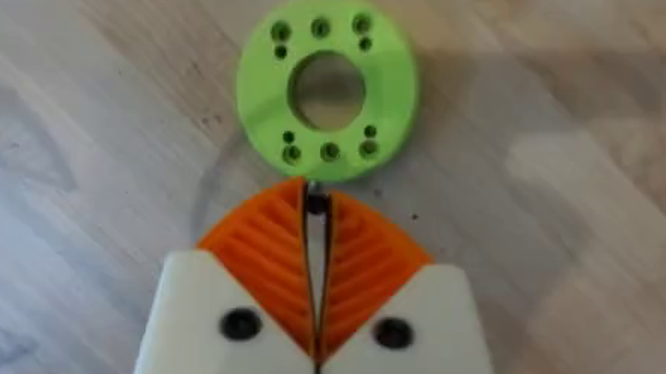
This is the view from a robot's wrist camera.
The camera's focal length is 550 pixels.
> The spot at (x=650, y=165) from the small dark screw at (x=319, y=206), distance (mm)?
Around 194 mm, point to point.
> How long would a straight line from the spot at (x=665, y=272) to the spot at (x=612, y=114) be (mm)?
Approximately 90 mm.
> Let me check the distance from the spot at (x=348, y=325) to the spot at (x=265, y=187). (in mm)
About 161 mm apart.
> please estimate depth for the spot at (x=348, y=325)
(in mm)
I'd say 154 mm.
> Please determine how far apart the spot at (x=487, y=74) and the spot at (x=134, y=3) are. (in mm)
Approximately 190 mm.
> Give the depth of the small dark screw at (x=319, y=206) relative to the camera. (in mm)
About 195 mm.
